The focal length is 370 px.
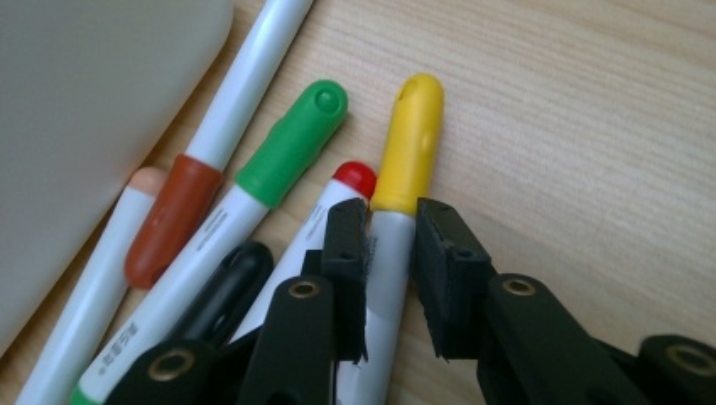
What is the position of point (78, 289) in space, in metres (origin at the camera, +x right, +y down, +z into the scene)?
(-0.094, 0.029, 0.123)

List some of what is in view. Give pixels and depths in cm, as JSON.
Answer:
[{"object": "yellow-capped marker", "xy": [402, 169], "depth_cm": 9.1}]

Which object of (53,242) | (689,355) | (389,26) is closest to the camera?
(689,355)

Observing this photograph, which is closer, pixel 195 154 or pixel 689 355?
pixel 689 355

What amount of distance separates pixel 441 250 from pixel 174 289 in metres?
0.087

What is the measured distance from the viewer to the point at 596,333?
0.103 m

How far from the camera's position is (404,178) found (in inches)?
3.56

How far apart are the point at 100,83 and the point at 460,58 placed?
11.5 centimetres

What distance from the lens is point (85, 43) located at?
0.317 ft

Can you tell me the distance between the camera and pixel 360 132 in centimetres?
13.1

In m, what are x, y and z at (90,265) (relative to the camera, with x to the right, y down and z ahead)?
(-0.091, 0.022, 0.124)

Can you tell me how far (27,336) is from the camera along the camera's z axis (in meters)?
0.138

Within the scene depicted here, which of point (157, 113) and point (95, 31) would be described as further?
point (157, 113)

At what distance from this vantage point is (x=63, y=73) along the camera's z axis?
9.6 cm

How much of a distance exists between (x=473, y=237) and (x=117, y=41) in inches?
4.31

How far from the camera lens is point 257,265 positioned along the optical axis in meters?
0.114

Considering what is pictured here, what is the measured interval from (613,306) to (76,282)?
18.1 cm

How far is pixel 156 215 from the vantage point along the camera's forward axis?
12.1 centimetres
